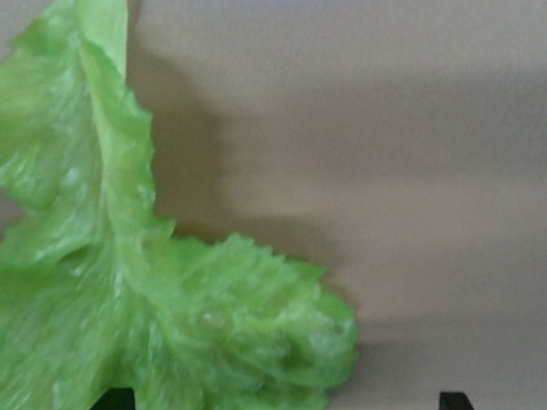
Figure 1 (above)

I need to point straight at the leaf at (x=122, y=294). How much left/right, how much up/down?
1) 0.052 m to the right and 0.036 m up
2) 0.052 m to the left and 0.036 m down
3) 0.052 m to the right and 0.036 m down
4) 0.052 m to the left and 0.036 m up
4

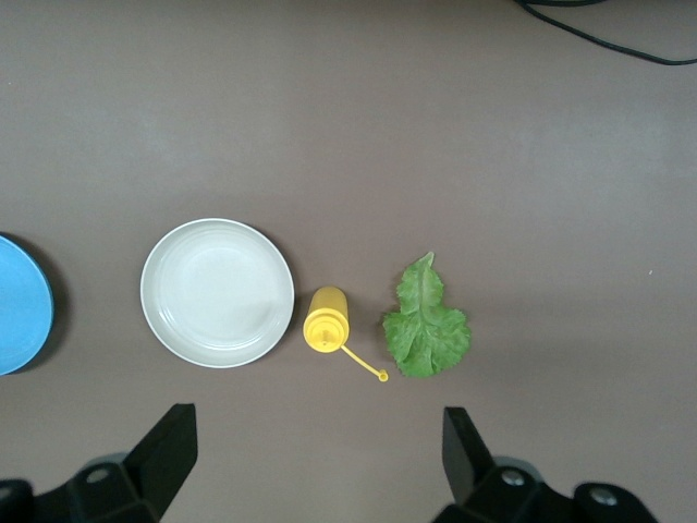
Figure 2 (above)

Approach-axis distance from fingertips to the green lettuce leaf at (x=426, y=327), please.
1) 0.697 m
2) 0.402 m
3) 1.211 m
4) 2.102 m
2

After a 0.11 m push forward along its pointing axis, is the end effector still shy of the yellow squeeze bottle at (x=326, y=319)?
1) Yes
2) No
1

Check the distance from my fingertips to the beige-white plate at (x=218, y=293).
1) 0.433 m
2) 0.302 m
1

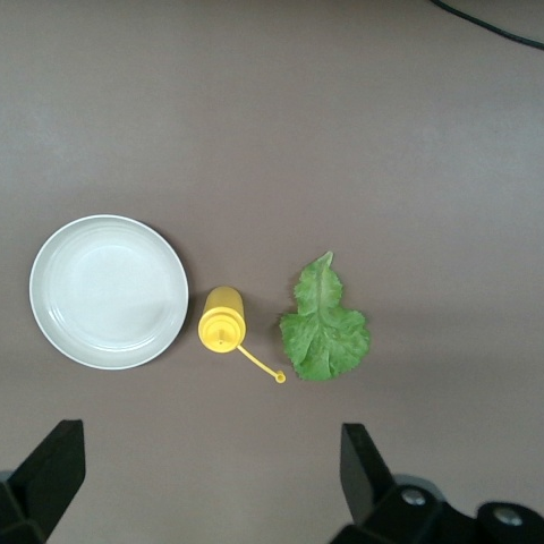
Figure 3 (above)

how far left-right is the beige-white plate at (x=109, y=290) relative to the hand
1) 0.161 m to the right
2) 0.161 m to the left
2

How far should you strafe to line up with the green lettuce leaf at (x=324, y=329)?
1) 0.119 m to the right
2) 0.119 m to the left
1

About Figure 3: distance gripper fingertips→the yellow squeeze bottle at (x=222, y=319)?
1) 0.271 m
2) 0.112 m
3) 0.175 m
1

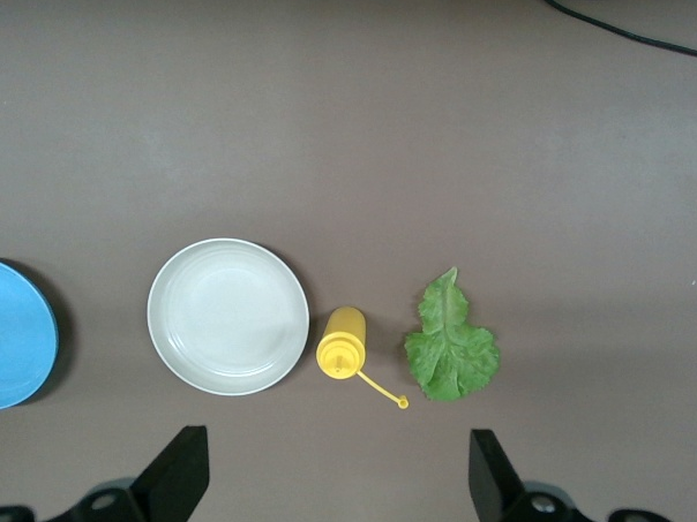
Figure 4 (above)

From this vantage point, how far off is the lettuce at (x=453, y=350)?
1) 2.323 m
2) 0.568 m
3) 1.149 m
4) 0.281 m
2

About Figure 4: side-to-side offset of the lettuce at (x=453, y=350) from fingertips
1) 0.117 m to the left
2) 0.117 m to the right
2

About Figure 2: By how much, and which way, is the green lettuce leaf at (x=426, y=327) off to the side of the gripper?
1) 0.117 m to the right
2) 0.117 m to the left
1

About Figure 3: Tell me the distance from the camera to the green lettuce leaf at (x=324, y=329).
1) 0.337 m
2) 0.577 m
2

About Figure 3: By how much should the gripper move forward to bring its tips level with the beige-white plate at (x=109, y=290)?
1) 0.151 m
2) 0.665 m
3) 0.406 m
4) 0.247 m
3

